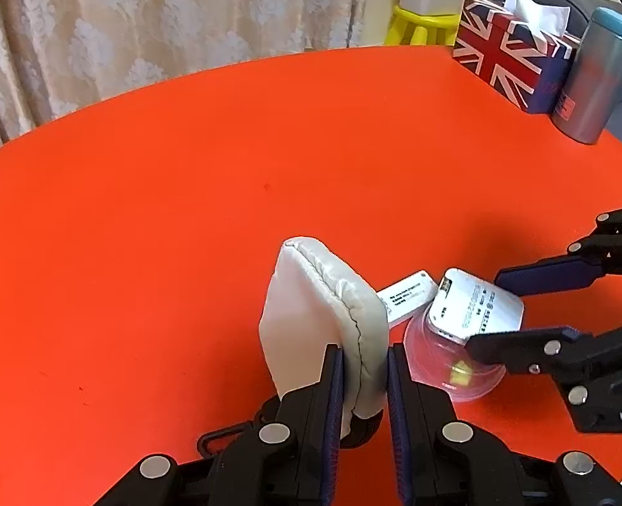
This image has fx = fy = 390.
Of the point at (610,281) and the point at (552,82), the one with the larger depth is the point at (552,82).
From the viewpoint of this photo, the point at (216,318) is 22 cm away.
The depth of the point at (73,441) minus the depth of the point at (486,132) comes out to -19 cm.
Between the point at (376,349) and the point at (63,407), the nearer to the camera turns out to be the point at (376,349).
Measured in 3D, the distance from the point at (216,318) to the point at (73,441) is 11 cm.
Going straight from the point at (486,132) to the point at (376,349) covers 32 cm.
